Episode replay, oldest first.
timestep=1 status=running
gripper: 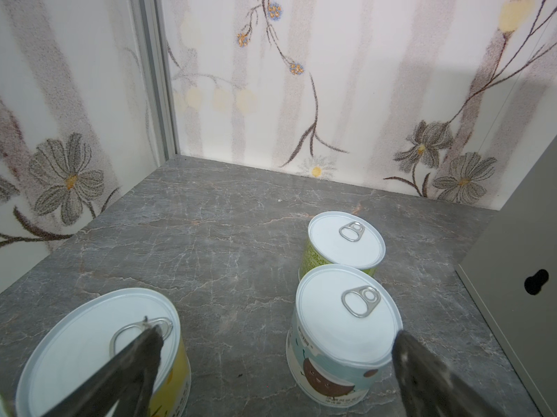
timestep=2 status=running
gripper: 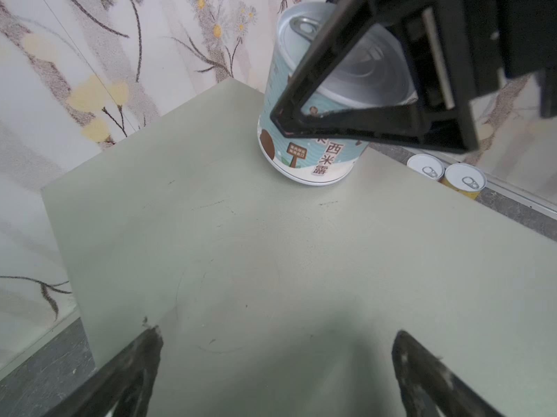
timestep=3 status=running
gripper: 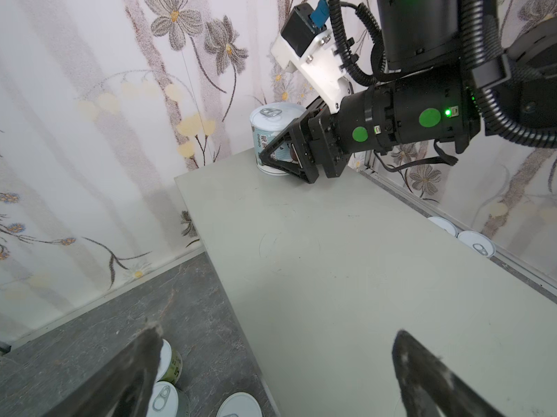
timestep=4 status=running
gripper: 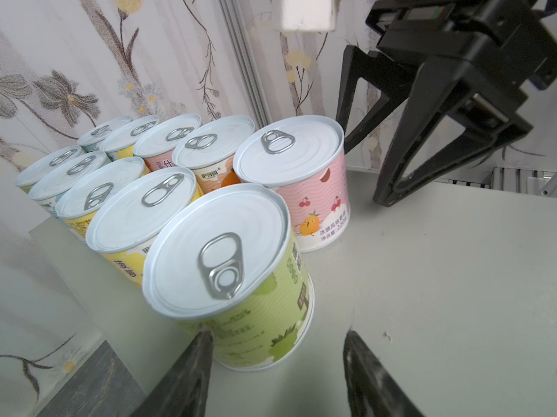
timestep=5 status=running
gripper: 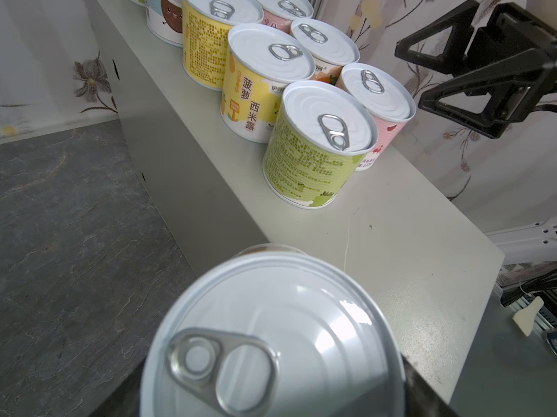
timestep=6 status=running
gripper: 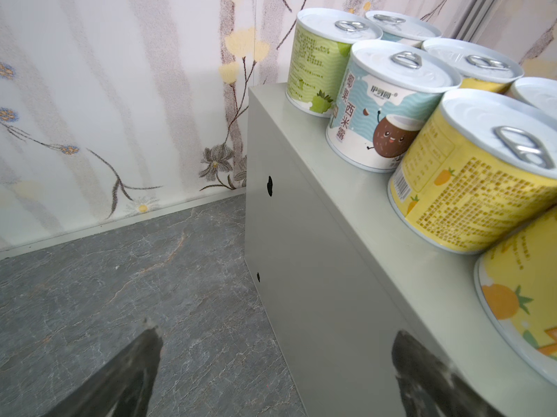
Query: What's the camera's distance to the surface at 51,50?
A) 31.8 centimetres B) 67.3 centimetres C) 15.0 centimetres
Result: A
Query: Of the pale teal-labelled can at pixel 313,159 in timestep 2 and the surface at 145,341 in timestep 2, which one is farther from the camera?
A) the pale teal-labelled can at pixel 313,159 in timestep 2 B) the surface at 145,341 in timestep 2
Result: A
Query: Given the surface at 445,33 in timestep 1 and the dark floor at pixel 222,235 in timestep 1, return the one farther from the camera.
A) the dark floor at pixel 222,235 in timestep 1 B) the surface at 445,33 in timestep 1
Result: B
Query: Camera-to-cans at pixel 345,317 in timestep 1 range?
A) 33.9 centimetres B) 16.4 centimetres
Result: B
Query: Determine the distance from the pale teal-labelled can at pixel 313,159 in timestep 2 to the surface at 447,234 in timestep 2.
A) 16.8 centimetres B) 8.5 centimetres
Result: B
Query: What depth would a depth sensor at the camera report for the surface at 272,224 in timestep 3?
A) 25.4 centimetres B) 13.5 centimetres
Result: A
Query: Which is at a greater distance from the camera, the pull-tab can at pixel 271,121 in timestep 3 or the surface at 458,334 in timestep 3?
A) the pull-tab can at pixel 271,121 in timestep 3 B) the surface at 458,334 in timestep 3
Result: A
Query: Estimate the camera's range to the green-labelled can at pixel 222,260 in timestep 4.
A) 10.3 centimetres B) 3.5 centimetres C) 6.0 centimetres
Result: A
